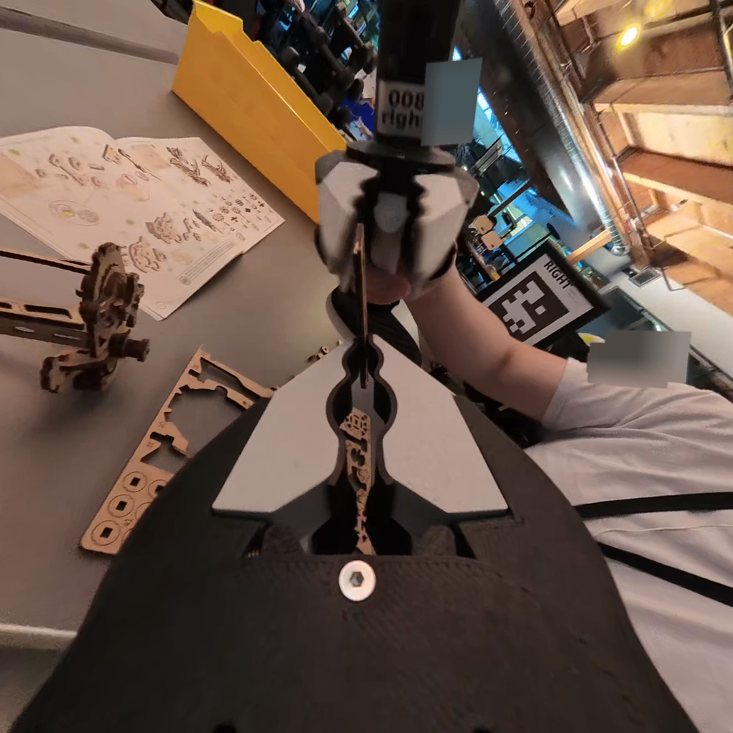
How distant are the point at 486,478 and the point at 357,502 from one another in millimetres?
214

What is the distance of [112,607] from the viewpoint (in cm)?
5.1

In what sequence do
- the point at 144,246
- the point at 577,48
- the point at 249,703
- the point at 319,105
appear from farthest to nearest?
the point at 577,48 → the point at 319,105 → the point at 144,246 → the point at 249,703

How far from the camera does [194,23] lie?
0.370 m

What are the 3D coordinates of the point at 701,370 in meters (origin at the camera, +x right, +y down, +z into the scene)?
(5.209, 0.062, 4.788)

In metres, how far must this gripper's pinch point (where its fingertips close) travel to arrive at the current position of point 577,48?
6.927

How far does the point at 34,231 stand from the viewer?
0.191 m

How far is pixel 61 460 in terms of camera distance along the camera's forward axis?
0.475 feet

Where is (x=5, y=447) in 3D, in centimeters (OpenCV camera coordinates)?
(-15.8, 3.5, 13.4)

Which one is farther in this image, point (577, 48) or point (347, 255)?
point (577, 48)

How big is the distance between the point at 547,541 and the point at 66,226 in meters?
0.303

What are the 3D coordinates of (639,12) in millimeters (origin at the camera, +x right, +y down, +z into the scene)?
(3047, -3946, 3431)

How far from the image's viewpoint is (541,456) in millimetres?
405

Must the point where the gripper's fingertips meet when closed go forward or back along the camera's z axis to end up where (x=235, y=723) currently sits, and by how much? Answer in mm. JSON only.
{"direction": "back", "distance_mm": 115}

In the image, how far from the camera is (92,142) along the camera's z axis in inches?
9.63

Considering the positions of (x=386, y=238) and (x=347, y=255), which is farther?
(x=386, y=238)

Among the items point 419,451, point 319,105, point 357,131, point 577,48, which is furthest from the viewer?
point 577,48

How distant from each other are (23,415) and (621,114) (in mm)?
7242

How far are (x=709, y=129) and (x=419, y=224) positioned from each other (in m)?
5.952

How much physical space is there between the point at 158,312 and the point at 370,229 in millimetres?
164

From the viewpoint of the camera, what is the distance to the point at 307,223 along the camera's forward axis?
51.5 cm

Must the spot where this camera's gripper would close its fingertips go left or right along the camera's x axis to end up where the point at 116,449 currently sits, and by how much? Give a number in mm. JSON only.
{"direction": "left", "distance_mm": 132}

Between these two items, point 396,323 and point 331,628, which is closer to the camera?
point 331,628

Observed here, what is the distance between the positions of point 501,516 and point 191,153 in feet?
1.586

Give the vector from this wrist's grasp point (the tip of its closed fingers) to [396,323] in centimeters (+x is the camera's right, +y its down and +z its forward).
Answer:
(5.0, -5.8, 35.8)

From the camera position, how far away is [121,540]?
143 millimetres

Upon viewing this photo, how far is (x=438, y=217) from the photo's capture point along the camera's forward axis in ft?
0.434
